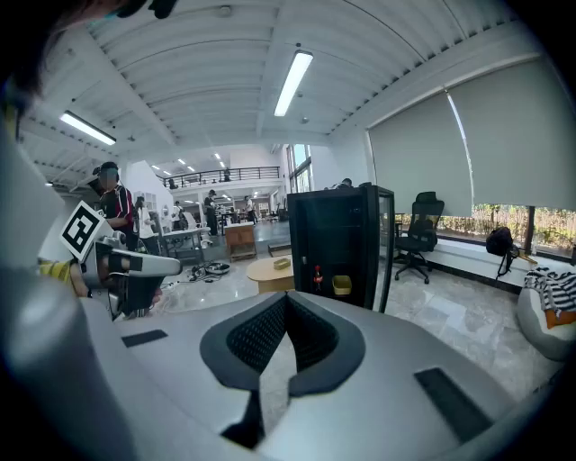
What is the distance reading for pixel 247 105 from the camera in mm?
1821

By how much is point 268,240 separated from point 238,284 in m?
1.607

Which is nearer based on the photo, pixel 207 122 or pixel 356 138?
pixel 207 122

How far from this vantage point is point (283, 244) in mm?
3088

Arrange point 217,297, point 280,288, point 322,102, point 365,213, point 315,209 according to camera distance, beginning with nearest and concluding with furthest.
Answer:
point 365,213 < point 315,209 < point 280,288 < point 217,297 < point 322,102

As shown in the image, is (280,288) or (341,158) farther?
(341,158)

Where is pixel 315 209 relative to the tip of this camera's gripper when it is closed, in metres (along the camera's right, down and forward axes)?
(0.139, -0.143, 0.552)

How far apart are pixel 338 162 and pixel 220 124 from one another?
292.7cm

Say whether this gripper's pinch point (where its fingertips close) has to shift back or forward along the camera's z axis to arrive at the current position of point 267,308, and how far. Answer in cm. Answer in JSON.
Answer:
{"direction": "back", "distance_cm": 2.5}

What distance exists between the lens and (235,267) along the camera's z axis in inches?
96.88

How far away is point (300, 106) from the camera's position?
6.578ft

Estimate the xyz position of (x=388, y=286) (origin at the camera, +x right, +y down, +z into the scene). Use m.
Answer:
(0.691, 0.410, 0.779)

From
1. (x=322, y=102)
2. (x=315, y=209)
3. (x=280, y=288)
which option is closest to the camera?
(x=315, y=209)

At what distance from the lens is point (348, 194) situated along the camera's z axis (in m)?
0.557

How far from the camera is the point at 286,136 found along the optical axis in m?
3.001

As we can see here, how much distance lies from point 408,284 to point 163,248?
4619mm

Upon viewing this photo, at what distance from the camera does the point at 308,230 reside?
0.715 m

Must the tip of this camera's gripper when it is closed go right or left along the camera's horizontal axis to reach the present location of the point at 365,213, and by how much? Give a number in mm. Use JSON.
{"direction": "right", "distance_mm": 341}

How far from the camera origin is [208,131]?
2398 millimetres

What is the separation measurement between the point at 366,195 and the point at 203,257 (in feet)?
11.427

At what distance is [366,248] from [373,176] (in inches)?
100.51

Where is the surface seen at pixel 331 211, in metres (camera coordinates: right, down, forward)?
(0.211, -0.081, 0.647)

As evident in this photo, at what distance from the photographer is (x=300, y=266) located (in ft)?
2.203

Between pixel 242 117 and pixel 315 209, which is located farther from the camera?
pixel 242 117

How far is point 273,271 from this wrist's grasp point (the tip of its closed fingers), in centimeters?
113.1

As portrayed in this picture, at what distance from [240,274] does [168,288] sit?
1.221 m

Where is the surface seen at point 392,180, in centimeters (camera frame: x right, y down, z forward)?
(188.9, -85.3, 204.9)
